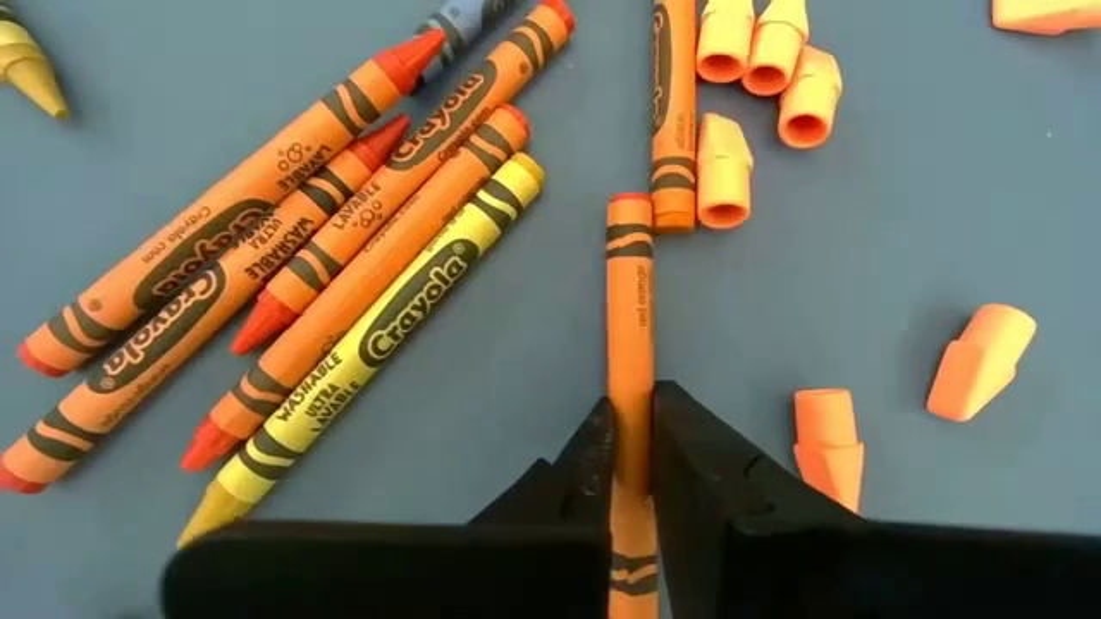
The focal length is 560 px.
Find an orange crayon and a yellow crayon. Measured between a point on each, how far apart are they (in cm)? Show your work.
Orange crayon: pixel (143, 281), depth ~ 9.6 cm
Yellow crayon: pixel (253, 470), depth ~ 9.6 cm
Offset in the image plane ~ 3.8 cm
Depth offset = 9.6 - 9.6 = 0.0 cm
Distance = sqrt(offset in the image plane**2 + depth offset**2) = sqrt(3.8**2 + 0.0**2) = 3.8 cm
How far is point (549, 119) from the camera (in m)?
0.114
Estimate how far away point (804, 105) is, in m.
0.108
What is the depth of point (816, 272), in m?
0.115
